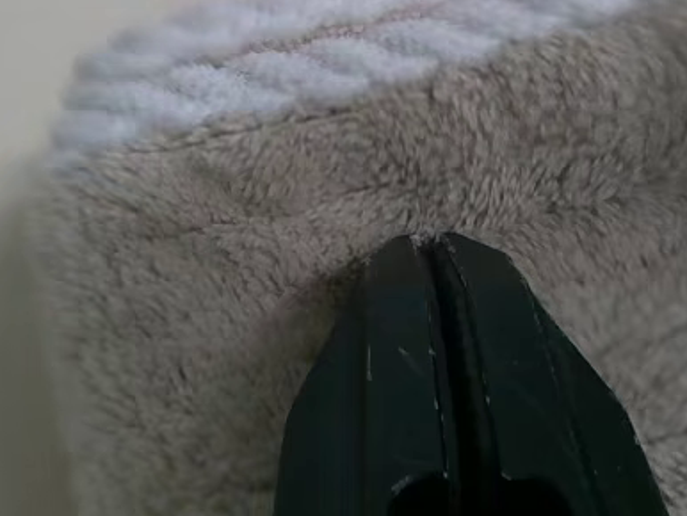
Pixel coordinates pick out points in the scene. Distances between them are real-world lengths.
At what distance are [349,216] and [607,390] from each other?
44mm

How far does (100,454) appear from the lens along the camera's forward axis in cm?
8.3

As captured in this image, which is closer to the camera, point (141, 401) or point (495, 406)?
point (495, 406)

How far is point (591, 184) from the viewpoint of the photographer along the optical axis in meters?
0.10

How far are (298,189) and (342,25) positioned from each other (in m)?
0.03

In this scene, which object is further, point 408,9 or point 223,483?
point 408,9

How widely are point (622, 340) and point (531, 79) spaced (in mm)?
39

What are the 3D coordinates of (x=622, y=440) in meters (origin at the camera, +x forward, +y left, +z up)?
(0.063, -0.025, -0.016)

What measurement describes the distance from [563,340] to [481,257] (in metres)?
0.01

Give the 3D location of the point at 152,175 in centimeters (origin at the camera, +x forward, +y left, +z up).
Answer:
(9.5, 2.6, 1.1)

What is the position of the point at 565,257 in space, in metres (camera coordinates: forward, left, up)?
(0.099, -0.031, 0.000)

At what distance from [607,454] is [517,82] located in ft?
0.19

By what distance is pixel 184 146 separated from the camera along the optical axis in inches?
3.83

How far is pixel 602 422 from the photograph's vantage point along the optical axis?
0.06 m

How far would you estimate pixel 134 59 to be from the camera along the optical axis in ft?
0.34

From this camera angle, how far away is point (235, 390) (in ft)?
0.28

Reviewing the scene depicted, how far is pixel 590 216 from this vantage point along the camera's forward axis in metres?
0.10

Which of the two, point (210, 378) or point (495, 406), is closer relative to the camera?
point (495, 406)

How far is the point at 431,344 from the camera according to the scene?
0.07 meters

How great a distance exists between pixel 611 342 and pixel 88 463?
6.6 centimetres

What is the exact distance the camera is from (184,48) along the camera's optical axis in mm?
104
